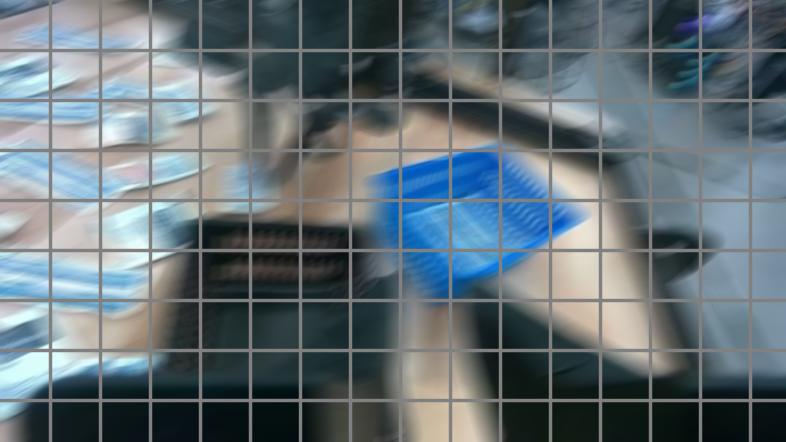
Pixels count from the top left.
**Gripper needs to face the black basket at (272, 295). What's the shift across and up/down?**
left by 9.7 cm, down by 9.1 cm

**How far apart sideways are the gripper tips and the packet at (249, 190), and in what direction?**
left by 13.6 cm

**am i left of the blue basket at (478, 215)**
yes

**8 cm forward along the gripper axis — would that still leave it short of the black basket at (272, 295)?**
yes

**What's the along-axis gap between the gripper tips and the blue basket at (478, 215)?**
28.3 cm

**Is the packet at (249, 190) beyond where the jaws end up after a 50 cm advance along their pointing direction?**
no

